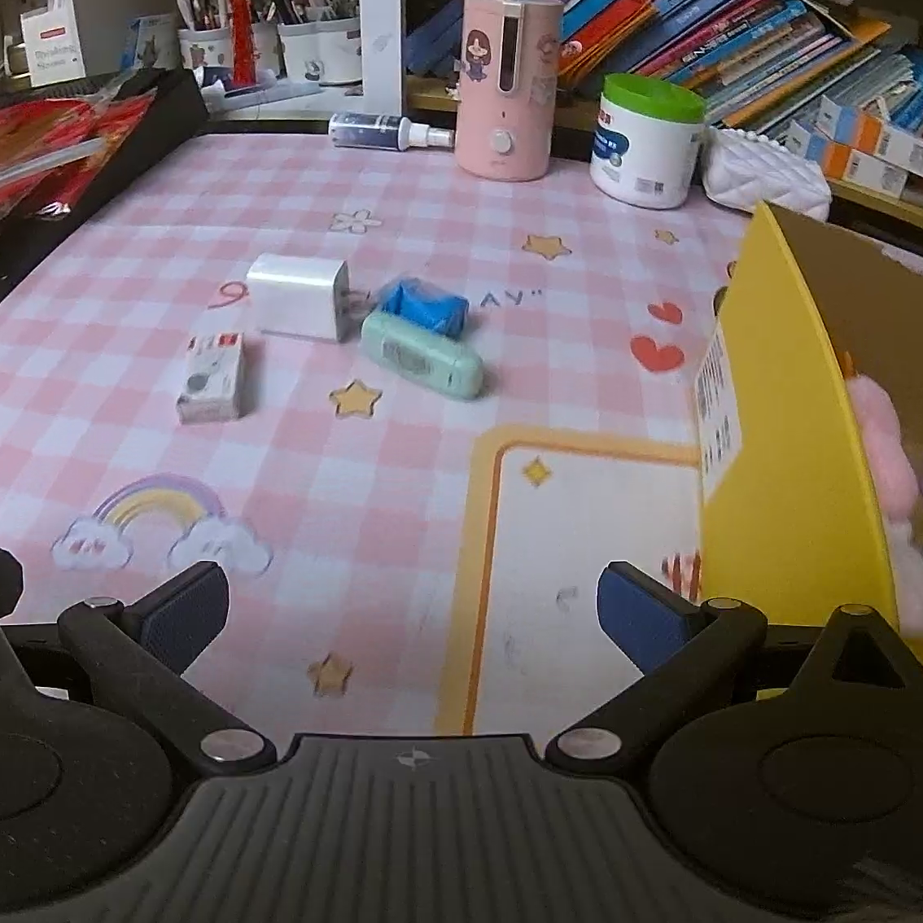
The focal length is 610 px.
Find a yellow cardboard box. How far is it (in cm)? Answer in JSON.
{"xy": [789, 444], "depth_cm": 17.6}
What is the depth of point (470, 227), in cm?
43.2
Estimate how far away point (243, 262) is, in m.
0.40
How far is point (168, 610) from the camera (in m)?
0.10
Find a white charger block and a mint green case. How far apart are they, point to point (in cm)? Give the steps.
White charger block: pixel (297, 297), depth: about 31.7 cm
Mint green case: pixel (422, 355), depth: about 30.3 cm
Offset in the image plane: about 7.4 cm
Depth offset = 31.7 - 30.3 = 1.4 cm
Straight-line distance = sqrt(offset in the image plane^2 + depth offset^2) = sqrt(7.4^2 + 1.4^2) = 7.5 cm
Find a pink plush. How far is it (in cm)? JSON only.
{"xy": [887, 452], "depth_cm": 21.9}
